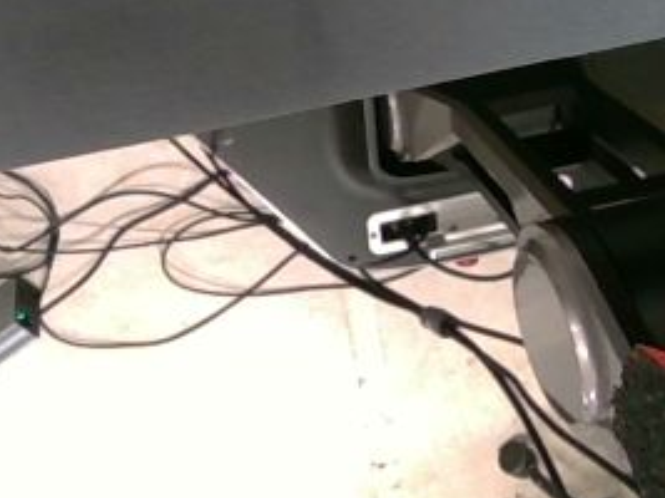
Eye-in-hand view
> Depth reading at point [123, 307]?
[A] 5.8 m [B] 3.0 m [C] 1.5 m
C
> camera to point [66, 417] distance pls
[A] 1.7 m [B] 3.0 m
A
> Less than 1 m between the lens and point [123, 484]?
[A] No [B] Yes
A
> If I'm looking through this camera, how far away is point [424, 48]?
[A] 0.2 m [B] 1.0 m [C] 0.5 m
A
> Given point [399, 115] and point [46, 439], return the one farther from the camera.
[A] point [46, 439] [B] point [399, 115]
A
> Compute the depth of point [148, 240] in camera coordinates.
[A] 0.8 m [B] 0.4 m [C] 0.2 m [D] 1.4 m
D
